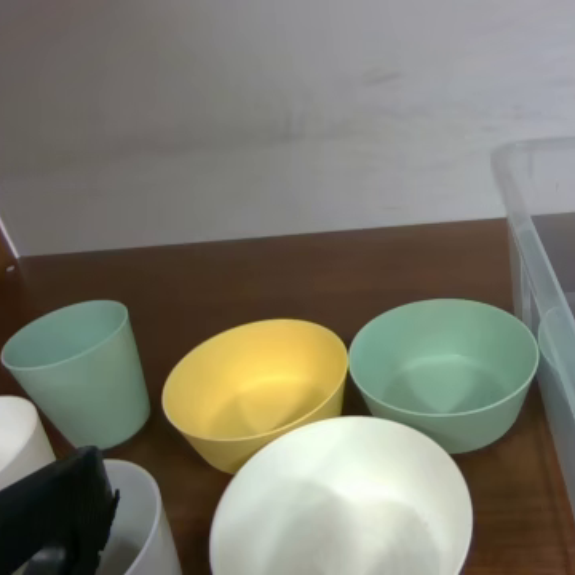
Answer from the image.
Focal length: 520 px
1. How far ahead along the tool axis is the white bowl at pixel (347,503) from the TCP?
Around 13 centimeters forward.
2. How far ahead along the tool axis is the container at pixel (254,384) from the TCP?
Around 25 centimeters forward.
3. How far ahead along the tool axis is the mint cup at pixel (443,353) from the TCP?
Around 26 centimeters forward.
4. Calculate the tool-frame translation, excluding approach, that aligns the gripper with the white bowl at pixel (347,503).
It's 1 centimeter left and 16 centimeters down.
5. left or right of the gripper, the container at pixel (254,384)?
Hmm, left.
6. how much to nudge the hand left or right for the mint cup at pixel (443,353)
About 6 centimeters right, I think.
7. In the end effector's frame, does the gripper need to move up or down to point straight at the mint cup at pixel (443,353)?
It's down.
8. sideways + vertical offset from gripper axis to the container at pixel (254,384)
Go 8 centimeters left and 16 centimeters down.
